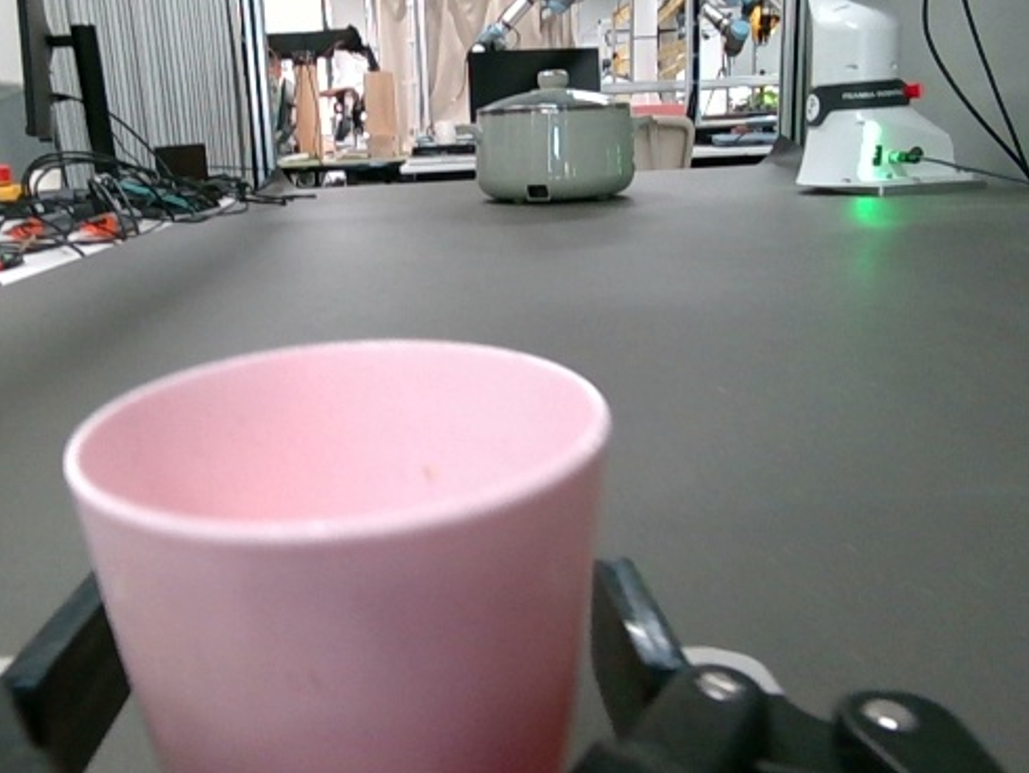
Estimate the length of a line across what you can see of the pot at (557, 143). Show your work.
True size ≈ 23.4 cm
Opposite edges: (477, 137), (633, 137)
Apparent size = 633 − 477 = 156 px
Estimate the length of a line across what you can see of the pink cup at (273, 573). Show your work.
True size ≈ 6.4 cm
Opposite edges: (97, 573), (589, 573)
Apparent size = 589 − 97 = 492 px
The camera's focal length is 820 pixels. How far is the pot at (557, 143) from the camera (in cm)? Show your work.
Distance = focal length × true size / apparent size = 820 × 23.4 / 156 = 123.0 cm
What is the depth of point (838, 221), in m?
0.855
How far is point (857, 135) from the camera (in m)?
1.099
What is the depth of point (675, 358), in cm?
41.3
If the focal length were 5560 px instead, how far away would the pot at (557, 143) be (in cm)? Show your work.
Distance = focal length × true size / apparent size = 5560 × 23.4 / 156 = 834.0 cm
